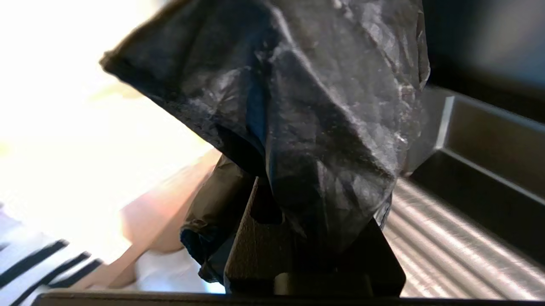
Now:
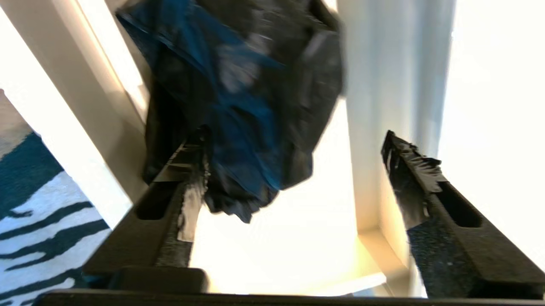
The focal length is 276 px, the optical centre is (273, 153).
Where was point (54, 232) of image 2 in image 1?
out of view
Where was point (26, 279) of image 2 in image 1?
out of view
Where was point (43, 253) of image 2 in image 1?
out of view
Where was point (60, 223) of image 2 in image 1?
out of view
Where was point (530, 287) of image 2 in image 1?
on the gripper
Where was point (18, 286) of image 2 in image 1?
out of view
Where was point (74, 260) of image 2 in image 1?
out of view
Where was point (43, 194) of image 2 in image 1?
out of view
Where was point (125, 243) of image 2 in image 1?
on the gripper
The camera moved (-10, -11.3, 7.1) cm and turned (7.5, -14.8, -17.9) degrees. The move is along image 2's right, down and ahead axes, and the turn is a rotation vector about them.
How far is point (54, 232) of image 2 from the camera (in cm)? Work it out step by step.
In image 1: out of view, so can't triangulate
Estimated depth ~ 61.7 cm
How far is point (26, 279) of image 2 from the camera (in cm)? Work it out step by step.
In image 1: out of view, so can't triangulate
Estimated depth ~ 66.7 cm
